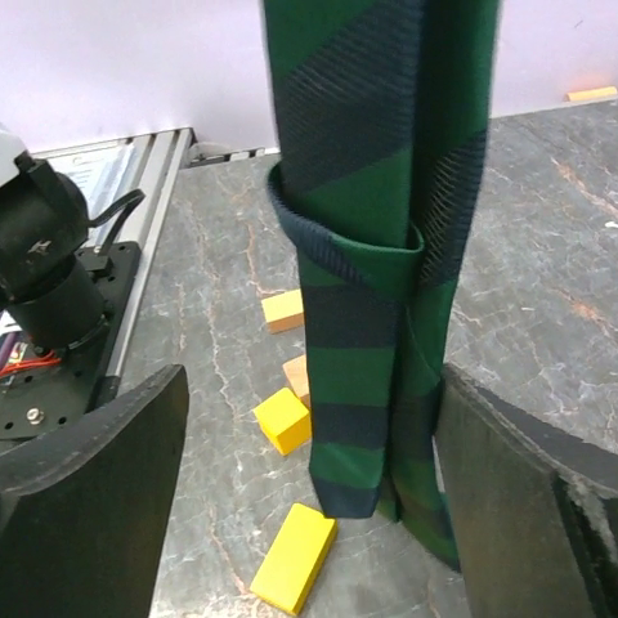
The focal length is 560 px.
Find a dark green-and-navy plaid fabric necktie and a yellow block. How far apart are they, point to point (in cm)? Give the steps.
Dark green-and-navy plaid fabric necktie: pixel (379, 61), depth ≈ 7.7 cm
Yellow block: pixel (287, 572), depth ≈ 28.3 cm
Offset across the image ≈ 17.0 cm
Depth offset = 28.3 - 7.7 = 20.6 cm
Total distance = √(offset across the image² + depth offset²) = √(17.0² + 20.6²) = 26.7 cm
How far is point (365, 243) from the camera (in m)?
0.097
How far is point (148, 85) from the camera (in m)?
0.620
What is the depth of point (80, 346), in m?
0.416
